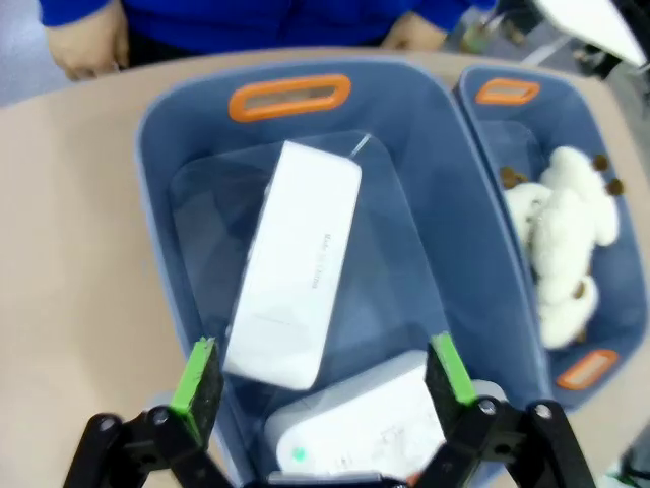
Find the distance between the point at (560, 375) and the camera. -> ~272 mm
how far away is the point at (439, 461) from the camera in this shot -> ~75 mm
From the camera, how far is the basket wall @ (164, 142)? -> ~198 mm
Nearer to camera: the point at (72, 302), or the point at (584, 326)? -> the point at (72, 302)
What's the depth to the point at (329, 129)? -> ~275 mm
